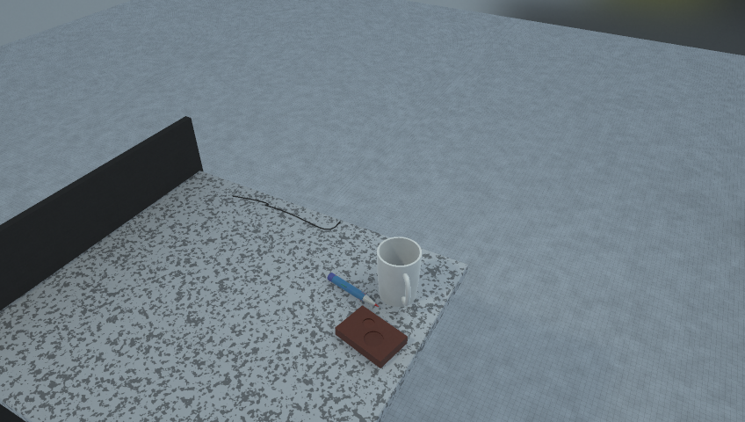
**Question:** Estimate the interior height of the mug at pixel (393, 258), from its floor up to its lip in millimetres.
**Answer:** ~115 mm

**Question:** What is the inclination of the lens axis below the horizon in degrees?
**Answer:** ~38°

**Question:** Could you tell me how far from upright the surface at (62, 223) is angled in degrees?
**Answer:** ~0°

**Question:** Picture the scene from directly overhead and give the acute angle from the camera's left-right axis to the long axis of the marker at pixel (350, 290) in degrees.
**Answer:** ~40°

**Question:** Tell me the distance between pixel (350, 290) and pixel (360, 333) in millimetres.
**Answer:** ~125 mm

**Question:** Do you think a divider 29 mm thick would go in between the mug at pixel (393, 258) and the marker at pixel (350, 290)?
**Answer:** Nope

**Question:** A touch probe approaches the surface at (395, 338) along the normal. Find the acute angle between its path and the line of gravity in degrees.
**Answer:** ~1°

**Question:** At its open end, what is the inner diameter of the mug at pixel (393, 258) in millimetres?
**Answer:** ~83 mm

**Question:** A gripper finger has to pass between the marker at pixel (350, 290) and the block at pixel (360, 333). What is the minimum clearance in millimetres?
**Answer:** ~21 mm

